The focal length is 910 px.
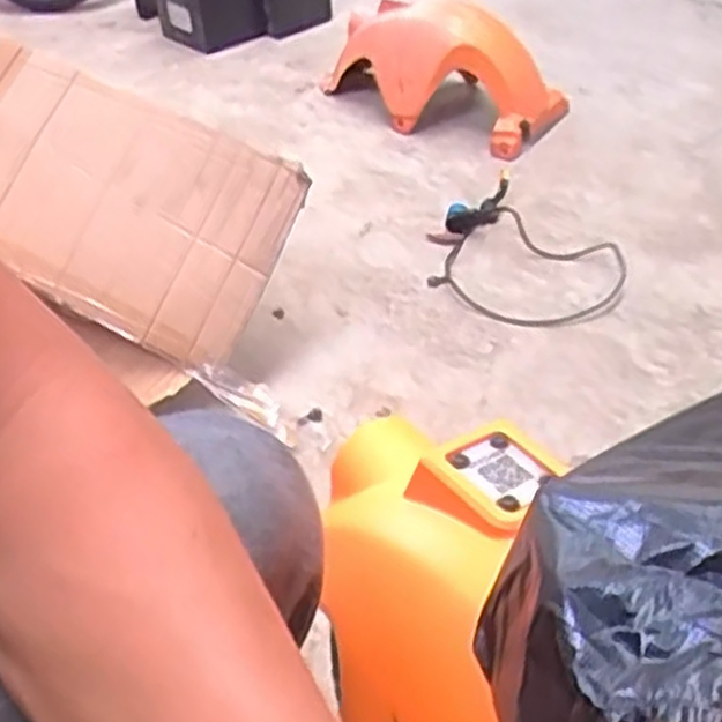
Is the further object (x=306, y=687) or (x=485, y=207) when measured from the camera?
(x=485, y=207)

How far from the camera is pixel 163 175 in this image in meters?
1.037

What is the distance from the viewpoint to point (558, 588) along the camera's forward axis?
8.89 inches

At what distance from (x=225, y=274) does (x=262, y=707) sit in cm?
81.1

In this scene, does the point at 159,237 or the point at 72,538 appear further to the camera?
the point at 159,237

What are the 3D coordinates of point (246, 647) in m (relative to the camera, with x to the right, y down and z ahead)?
(-0.033, 0.083, 0.262)

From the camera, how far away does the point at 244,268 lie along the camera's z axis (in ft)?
3.357

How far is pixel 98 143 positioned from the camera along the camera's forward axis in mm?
1066

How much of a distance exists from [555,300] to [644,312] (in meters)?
0.111

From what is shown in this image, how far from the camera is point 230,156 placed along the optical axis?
1026mm

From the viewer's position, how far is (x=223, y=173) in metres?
1.025

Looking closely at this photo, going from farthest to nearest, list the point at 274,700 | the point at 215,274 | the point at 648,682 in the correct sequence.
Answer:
the point at 215,274, the point at 274,700, the point at 648,682

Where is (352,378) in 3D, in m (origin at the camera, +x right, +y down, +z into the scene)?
(-0.010, 0.021, 1.090)

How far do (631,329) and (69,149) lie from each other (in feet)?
2.327

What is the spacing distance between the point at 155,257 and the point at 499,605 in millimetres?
824

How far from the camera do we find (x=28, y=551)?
0.860ft

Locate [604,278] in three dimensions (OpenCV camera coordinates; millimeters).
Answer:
(309, -104, 1170)

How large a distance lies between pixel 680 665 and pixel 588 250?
1.061 metres

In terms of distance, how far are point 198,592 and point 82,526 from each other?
38 mm

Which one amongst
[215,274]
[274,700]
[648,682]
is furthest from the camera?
[215,274]

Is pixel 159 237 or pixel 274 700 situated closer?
pixel 274 700

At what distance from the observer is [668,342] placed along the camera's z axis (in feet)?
3.680

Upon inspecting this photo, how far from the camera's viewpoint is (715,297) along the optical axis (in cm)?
114.7
